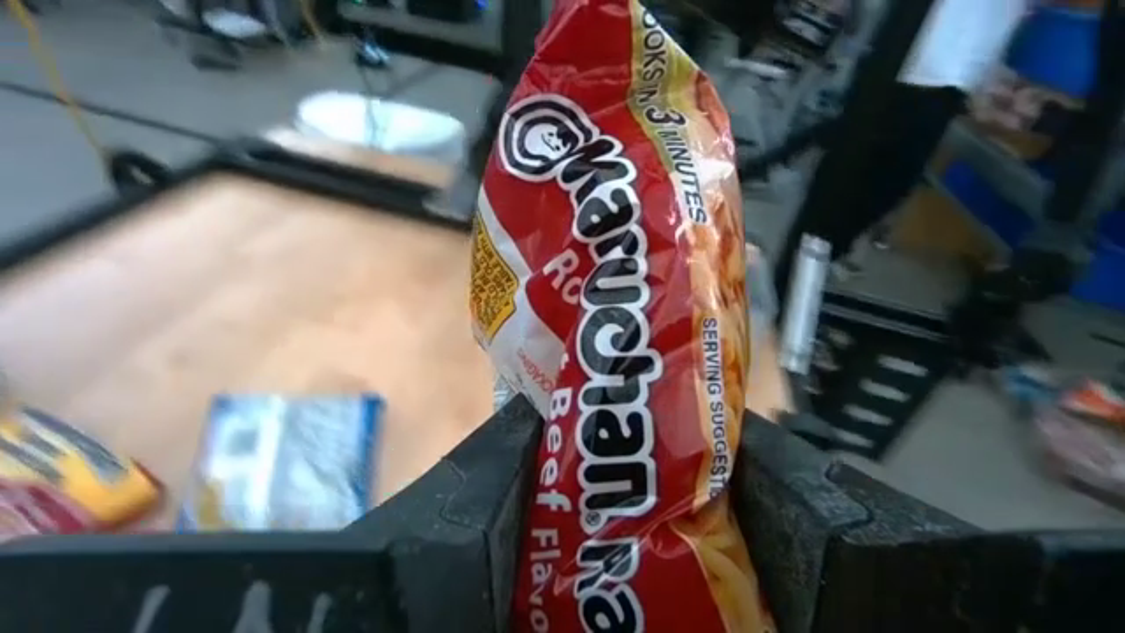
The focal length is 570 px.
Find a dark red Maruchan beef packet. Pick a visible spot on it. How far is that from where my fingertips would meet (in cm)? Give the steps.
Where the fingertips would meet: at (619, 421), depth ~ 11.0 cm
Dark red Maruchan beef packet: at (607, 317), depth ~ 8.1 cm
Ahead = object depth - fingertip depth = 8.1 - 11.0 = -2.9 cm
Right of the fingertips ~ -0.4 cm
Down from the fingertips ~ -2.0 cm
Total distance = sqrt(ahead**2 + right**2 + down**2) = sqrt((-2.9)**2 + (-0.4)**2 + (-2.0)**2) = 3.5 cm
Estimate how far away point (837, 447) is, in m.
0.526
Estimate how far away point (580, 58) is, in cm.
9.6
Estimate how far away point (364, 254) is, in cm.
63.6
